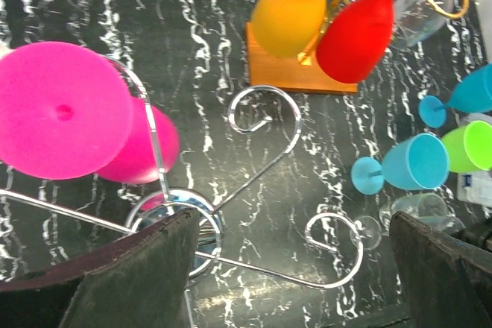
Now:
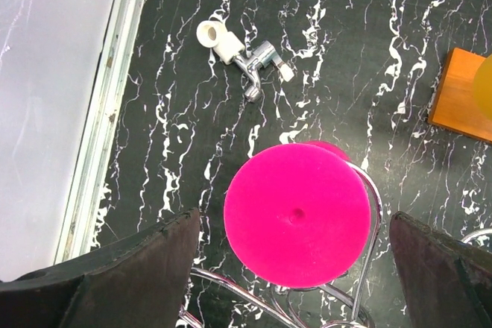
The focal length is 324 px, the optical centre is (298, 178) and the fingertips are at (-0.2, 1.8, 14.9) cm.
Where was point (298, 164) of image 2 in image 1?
[58, 61]
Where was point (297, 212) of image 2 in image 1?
[65, 110]
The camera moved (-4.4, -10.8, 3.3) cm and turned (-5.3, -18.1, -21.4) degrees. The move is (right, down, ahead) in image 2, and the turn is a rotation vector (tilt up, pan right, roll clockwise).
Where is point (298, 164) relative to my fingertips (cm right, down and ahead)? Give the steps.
Same point in image 1: (58, 61)
Lens distortion: small
With the camera's turn undone = (58, 61) rotated by (5.3, 18.1, 21.4) degrees = (237, -10)
Disparity in y = -10 - 164 = -174 px
Pixels from centre = -10 - 178 = -188 px
Depth = (focal length × move down - pixels from centre × move ahead) / disparity = (324 × (-10.8) - (-188) × 3.3) / (-174) = (-3499.2 - (-620.4)) / (-174) = -2878.8 / (-174) = 16.5 cm
Right of the camera = (x - centre x) × depth / focal length = (298 - 298) × 16.5 / 324 = 0.0 cm
Down from the camera = (y - centre y) × depth / focal length = (164 - 178) × 16.5 / 324 = -0.7 cm
From the fingertips = (right, down, depth) - fingertips = (0.0, -0.7, 16.5) - (-0.2, 1.8, 14.9) = (0.2, -2.5, 1.6) cm
If I closed now, would that point be between the fingertips? no
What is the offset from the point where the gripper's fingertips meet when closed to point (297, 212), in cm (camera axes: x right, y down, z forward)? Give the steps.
Same point in image 1: (65, 110)
Lens distortion: small
With the camera's turn undone = (65, 110) rotated by (5.3, 18.1, 21.4) degrees = (228, 35)
Disparity in y = 35 - 212 = -177 px
Pixels from centre = 35 - 178 = -143 px
Depth = (focal length × move down - pixels from centre × move ahead) / disparity = (324 × (-10.8) - (-143) × 3.3) / (-177) = (-3499.2 - (-471.9)) / (-177) = -3027.3 / (-177) = 17.1 cm
Right of the camera = (x - centre x) × depth / focal length = (297 - 298) × 17.1 / 324 = -0.1 cm
Down from the camera = (y - centre y) × depth / focal length = (212 - 178) × 17.1 / 324 = 1.8 cm
From the fingertips = (right, down, depth) - fingertips = (-0.1, 1.8, 17.1) - (-0.2, 1.8, 14.9) = (0.1, 0.0, 2.2) cm
If I closed now, would that point be between the fingertips? maybe
